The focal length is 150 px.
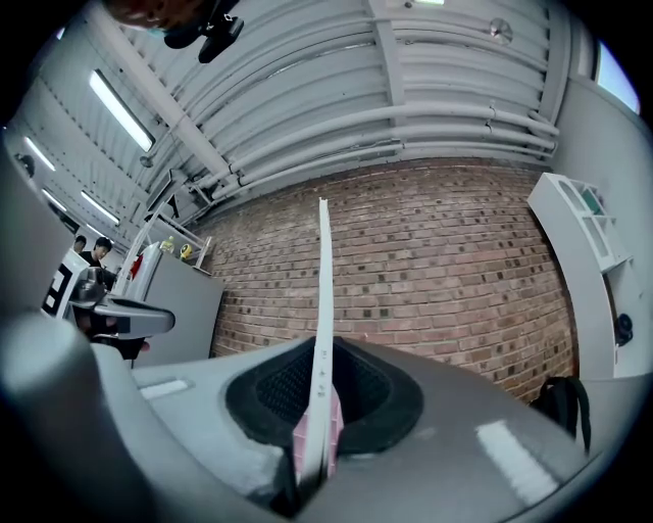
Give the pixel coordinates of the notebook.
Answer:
[321,306]

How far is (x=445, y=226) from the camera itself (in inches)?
30.64

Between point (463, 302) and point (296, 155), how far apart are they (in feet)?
5.05

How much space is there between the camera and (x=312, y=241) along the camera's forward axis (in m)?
1.02

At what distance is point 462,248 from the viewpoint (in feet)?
2.26

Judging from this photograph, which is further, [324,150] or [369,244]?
[324,150]

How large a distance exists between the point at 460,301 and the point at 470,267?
0.670 ft

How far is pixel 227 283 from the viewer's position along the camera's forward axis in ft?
3.64

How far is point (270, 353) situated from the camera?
76 mm

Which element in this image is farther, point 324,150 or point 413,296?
point 324,150

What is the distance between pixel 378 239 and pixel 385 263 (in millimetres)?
159

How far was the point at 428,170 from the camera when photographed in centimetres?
102.9

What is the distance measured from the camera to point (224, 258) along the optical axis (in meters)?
1.26

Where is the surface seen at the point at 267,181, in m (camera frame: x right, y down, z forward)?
(-0.571, -0.761, 1.335)

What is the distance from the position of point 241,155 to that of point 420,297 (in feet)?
7.15

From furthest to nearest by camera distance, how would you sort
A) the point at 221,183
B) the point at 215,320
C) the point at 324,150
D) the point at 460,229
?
the point at 221,183 > the point at 324,150 > the point at 215,320 > the point at 460,229

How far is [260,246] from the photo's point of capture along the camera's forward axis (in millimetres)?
1168

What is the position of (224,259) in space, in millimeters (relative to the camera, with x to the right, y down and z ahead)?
(-932, -6, 1258)
